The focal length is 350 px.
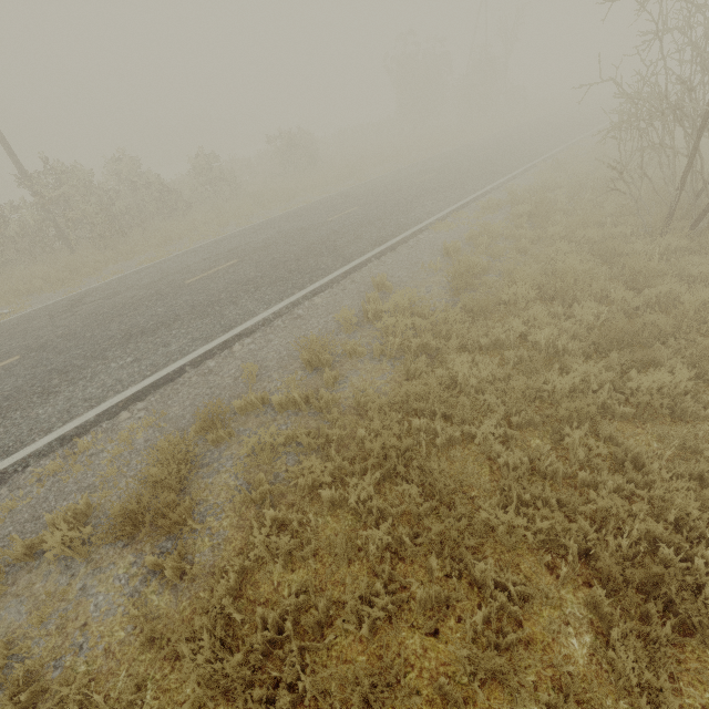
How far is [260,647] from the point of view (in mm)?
3201

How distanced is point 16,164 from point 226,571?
60.4 feet

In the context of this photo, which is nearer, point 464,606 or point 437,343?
point 464,606

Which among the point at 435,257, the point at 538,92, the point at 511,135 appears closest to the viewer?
the point at 435,257

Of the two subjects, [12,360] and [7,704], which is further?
[12,360]

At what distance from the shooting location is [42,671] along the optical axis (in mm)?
3352

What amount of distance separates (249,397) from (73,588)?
2964 millimetres

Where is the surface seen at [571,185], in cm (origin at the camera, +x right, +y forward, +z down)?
(759, 1242, -592)

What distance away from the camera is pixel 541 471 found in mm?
4309

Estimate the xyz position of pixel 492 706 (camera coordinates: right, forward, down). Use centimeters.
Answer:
(111, 285, 283)

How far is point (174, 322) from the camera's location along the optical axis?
8.32m

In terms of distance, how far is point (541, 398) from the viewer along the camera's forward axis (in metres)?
5.38

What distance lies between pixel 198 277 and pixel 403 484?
8.95 meters

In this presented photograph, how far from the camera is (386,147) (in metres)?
28.2

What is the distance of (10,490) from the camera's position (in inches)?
204

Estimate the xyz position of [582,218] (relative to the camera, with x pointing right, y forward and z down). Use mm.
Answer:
(5945, 9258, -3544)

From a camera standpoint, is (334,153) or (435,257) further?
(334,153)

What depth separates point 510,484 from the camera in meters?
4.00

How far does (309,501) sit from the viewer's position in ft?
14.6

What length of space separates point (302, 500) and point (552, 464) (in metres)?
3.12

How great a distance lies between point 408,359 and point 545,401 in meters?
2.16

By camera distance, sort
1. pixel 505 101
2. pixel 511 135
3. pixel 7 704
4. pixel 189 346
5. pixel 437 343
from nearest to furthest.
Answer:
pixel 7 704 < pixel 437 343 < pixel 189 346 < pixel 511 135 < pixel 505 101
